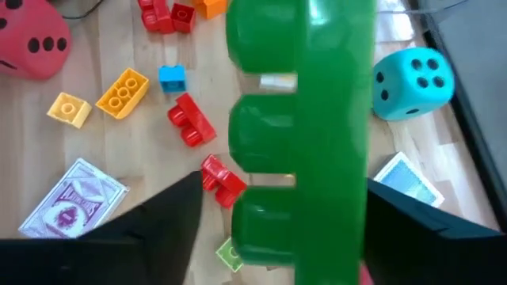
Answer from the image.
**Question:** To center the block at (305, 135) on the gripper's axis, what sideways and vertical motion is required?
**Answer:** Right 0.1 inches and up 1.3 inches

